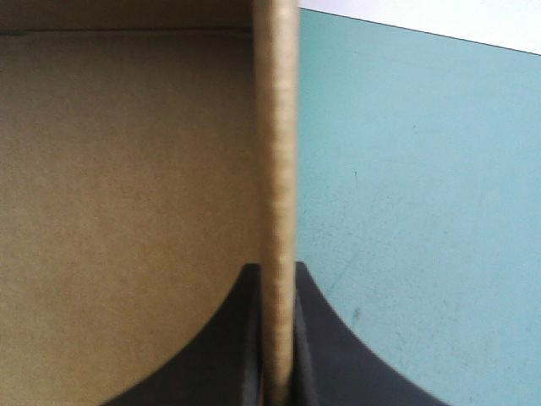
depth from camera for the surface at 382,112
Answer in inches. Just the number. 19.0
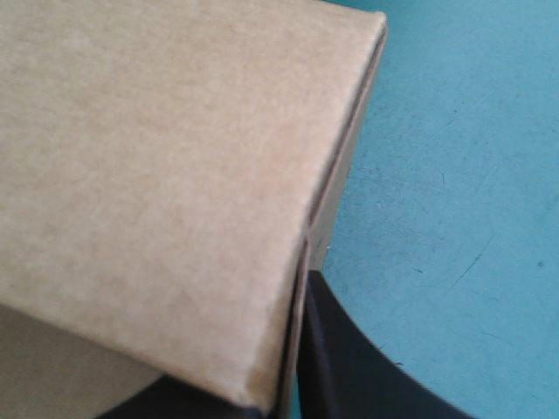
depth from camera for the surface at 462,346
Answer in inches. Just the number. 9.9
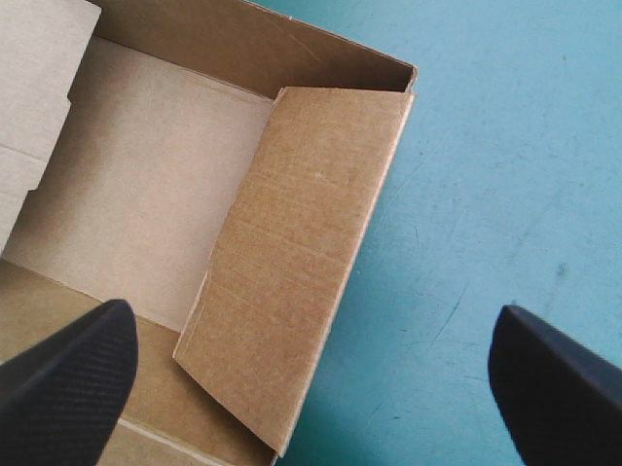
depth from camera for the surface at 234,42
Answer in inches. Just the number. 10.6
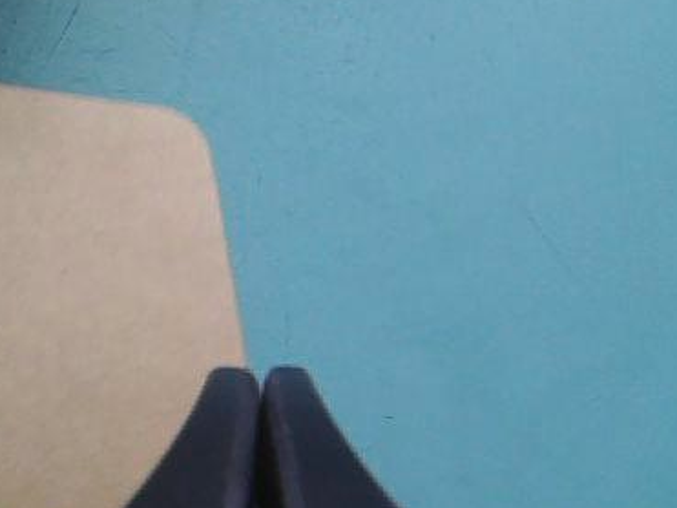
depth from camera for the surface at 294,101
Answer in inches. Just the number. 15.2
